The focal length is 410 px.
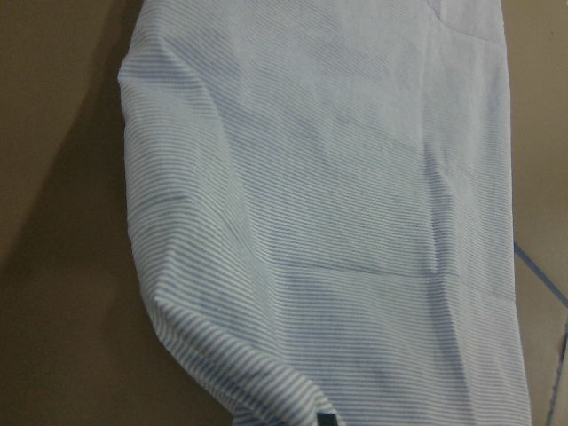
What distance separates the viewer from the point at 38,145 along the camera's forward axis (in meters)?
0.196

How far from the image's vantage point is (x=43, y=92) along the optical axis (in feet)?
0.654

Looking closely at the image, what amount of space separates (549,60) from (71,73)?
58.0 centimetres

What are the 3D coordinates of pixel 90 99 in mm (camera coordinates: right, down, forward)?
(-99, -59, 210)

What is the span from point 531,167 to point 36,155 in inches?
19.71

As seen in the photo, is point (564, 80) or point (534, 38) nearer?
point (534, 38)

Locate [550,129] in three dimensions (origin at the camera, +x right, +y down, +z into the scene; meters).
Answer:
(0.341, -0.111, 0.527)

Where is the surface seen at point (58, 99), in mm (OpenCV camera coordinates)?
(-111, -57, 202)

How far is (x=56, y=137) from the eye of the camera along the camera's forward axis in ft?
0.657

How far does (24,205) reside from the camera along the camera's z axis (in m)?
0.189

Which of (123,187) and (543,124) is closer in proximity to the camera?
(123,187)

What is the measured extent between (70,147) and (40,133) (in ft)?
0.047

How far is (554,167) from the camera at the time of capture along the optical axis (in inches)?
20.69

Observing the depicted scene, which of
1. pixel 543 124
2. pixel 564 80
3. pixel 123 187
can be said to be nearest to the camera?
pixel 123 187

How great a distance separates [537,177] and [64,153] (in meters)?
0.504

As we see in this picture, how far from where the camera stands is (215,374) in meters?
0.191

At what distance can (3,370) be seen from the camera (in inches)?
6.98

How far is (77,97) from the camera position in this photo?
0.680 feet

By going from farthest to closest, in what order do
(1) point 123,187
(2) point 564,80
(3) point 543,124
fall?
(2) point 564,80 > (3) point 543,124 > (1) point 123,187

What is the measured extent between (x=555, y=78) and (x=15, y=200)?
62.7cm

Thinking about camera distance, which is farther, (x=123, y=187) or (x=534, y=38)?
(x=534, y=38)

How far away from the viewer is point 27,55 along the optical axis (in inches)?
7.75

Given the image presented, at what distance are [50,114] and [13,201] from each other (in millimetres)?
46
